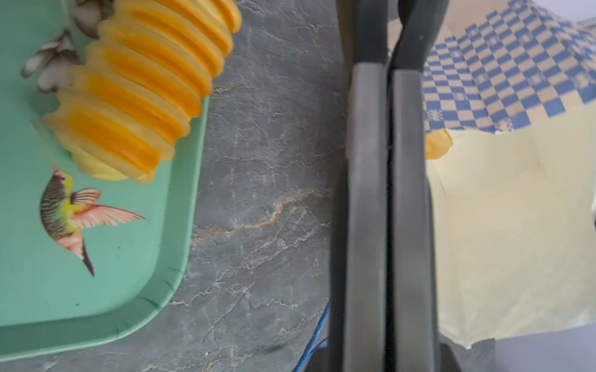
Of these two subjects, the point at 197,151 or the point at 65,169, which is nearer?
the point at 65,169

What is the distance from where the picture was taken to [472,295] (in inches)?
16.51

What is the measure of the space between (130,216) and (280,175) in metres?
0.127

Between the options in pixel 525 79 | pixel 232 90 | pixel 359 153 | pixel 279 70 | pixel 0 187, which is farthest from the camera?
pixel 279 70

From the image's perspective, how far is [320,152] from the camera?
0.387 meters

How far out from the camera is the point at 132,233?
0.864ft

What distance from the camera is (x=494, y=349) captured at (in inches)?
28.12

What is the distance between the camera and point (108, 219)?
255mm

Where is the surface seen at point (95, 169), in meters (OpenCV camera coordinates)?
(-0.105, -0.010, 0.228)

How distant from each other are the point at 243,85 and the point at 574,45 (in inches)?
10.40

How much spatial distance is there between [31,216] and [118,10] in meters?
0.115

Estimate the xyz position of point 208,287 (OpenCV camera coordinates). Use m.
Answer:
(-0.061, 0.068, 0.301)

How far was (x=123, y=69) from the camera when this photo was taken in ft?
0.733

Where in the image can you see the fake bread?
[437, 145]

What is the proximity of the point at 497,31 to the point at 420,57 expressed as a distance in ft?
0.998

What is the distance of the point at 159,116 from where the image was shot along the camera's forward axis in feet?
0.751

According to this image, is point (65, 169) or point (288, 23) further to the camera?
point (288, 23)

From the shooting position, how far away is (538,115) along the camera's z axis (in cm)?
23.0
